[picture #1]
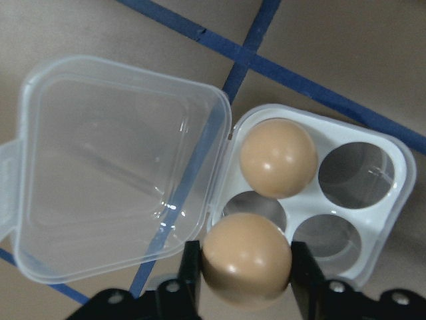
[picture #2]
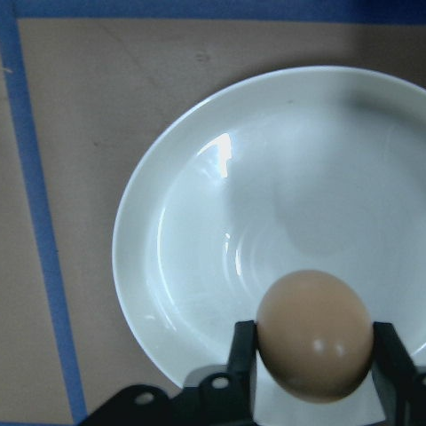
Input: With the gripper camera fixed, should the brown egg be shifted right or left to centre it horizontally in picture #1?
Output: left
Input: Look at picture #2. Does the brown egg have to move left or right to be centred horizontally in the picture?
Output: left
